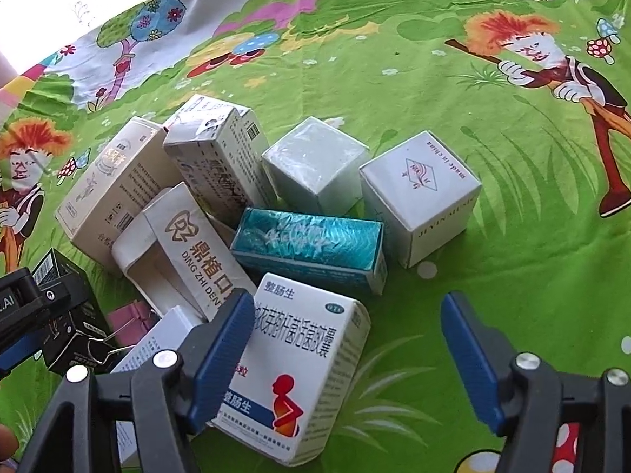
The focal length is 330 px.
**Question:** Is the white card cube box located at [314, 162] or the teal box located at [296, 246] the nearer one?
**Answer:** teal box

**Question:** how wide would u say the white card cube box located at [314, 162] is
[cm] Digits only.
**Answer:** 5

